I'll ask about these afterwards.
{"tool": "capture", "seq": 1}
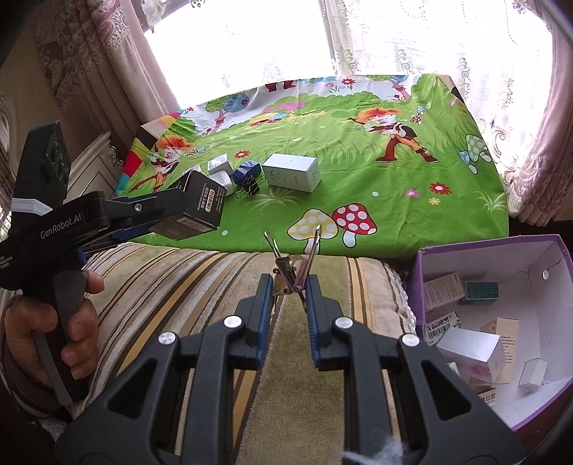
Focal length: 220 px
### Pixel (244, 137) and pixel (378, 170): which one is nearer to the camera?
Pixel (378, 170).

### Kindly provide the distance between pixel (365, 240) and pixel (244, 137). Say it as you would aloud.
Four hundred twenty-seven millimetres.

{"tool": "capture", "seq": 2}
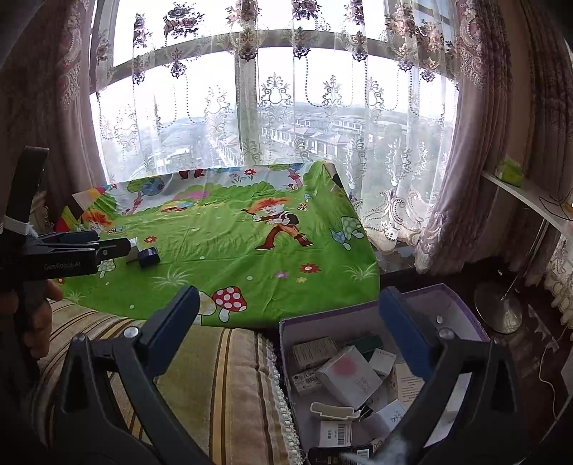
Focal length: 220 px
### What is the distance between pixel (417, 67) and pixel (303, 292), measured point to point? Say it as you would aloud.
Nine hundred thirty-one millimetres.

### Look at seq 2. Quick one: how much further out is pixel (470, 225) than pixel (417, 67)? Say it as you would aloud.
Two hundred twenty-eight millimetres.

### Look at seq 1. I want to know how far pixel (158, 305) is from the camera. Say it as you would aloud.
One hundred fifty-six millimetres.

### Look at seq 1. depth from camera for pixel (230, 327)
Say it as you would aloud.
Seventy-five millimetres.

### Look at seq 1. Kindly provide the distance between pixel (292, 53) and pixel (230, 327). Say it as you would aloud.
Eight hundred twenty-one millimetres.

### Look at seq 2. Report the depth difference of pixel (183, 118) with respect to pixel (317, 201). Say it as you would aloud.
One hundred thirty-five millimetres.

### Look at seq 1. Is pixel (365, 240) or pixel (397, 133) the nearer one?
Pixel (365, 240).

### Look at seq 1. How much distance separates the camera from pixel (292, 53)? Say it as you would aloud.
Six hundred two millimetres.

